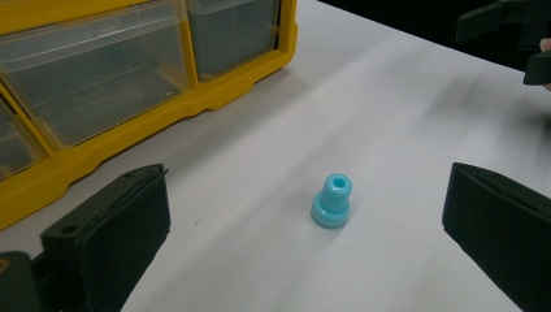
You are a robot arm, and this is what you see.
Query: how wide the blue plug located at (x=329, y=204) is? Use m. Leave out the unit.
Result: 0.024
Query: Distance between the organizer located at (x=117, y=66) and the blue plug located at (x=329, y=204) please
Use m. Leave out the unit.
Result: 0.174
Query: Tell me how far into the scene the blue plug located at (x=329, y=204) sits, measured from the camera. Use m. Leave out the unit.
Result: 0.186
